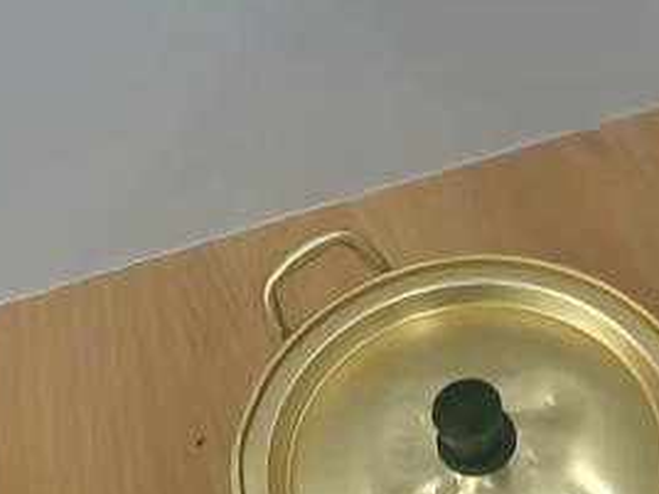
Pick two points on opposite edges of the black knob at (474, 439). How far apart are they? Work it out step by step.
Actual size ≈ 3.4 cm
Opposite edges: (474, 379), (474, 475)
Apparent size = 475 - 379 = 96 px
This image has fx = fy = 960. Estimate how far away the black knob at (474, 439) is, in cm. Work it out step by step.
Distance from the camera = focal length · actual size / apparent size = 960 · 3.4 / 96 = 34.0 cm
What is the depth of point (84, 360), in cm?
46.6
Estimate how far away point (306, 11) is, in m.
0.413
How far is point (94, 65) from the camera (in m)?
0.403
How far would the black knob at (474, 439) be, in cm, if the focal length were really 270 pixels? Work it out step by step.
Distance from the camera = focal length · actual size / apparent size = 270 · 3.4 / 96 = 9.6 cm
